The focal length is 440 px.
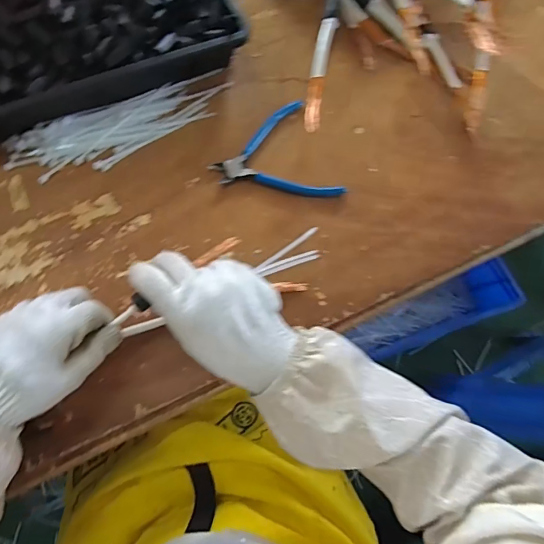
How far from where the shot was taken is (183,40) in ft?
1.523

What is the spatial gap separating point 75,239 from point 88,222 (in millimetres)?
24

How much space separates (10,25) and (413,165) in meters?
0.489

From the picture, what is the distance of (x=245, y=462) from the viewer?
1.575 ft

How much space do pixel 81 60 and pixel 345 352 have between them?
0.396 meters

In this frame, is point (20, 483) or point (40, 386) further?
point (20, 483)

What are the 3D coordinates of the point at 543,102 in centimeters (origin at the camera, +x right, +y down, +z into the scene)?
(33.9, -22.4, 62.2)

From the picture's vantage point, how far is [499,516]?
334 mm

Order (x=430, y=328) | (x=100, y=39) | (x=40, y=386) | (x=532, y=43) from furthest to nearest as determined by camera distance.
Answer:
(x=430, y=328) > (x=532, y=43) > (x=100, y=39) > (x=40, y=386)

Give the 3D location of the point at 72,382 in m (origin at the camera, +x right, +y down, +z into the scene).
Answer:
(-0.164, 0.089, 0.344)

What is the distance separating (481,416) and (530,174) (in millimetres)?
599

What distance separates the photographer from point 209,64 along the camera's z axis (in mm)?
519

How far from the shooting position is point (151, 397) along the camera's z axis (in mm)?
426

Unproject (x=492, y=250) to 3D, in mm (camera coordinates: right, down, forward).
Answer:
(240, -30, 550)

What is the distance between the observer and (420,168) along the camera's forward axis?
55.0 centimetres

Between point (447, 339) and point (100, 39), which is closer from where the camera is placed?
point (100, 39)

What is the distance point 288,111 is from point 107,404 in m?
0.382

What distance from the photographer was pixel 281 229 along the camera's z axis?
0.498 m

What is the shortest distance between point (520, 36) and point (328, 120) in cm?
32.4

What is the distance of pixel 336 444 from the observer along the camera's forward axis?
0.345 meters

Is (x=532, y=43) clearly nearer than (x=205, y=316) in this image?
No

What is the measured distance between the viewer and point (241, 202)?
1.621 ft

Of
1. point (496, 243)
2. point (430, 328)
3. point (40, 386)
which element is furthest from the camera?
point (430, 328)
